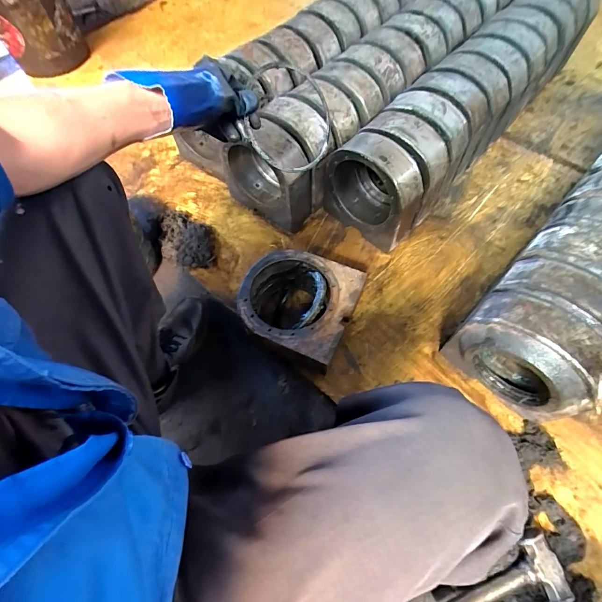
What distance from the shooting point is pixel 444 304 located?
85.2 cm

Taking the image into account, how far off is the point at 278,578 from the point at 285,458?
100mm

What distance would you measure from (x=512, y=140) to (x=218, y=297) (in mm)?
1024

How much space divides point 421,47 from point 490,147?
0.352 meters

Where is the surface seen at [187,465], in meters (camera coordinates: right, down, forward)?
(-0.121, 0.174, 0.377)

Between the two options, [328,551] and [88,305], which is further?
[88,305]

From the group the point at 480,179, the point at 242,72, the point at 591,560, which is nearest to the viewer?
the point at 591,560

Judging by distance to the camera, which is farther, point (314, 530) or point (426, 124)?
point (426, 124)

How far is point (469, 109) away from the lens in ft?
2.749

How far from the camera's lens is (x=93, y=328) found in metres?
0.422

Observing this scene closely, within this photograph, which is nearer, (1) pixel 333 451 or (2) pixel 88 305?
(1) pixel 333 451

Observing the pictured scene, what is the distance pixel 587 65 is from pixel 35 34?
1.982m

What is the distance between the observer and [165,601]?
28.9 cm

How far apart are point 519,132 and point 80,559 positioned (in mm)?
1413

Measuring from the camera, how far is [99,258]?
426 millimetres

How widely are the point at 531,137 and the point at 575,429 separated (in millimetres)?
885

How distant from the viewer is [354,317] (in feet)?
2.774

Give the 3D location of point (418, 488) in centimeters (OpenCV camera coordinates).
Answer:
(8.5, 13.6, 25.7)

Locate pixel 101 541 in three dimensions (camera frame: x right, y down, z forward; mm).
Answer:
(-138, 165, 245)

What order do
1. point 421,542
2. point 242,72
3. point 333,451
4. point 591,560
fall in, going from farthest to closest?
point 242,72
point 591,560
point 333,451
point 421,542

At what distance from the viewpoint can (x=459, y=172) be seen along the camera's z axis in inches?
39.58

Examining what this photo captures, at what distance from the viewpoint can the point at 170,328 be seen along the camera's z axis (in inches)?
30.98

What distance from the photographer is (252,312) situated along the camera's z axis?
744 millimetres
